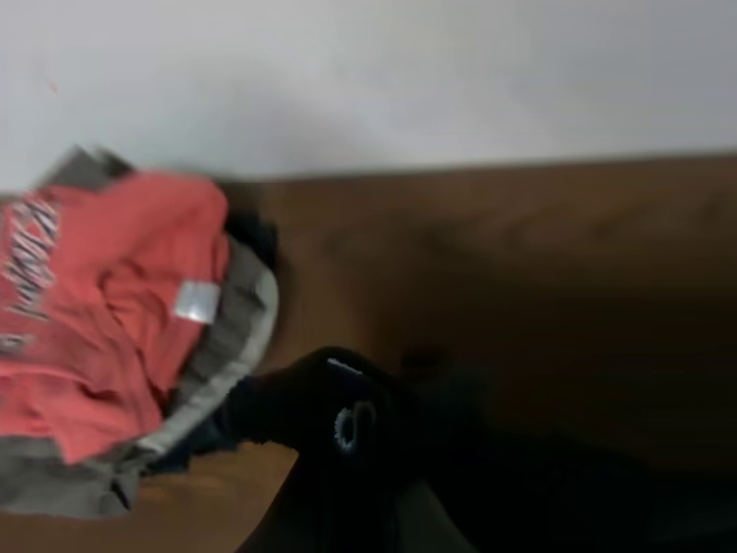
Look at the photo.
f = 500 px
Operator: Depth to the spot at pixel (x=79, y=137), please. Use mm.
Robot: 525
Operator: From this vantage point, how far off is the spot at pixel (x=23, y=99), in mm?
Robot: 477
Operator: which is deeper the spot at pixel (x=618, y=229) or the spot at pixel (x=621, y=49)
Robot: spot at pixel (x=618, y=229)
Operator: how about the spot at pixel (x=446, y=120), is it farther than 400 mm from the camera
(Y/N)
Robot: Y
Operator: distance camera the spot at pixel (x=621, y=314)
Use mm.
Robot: 525
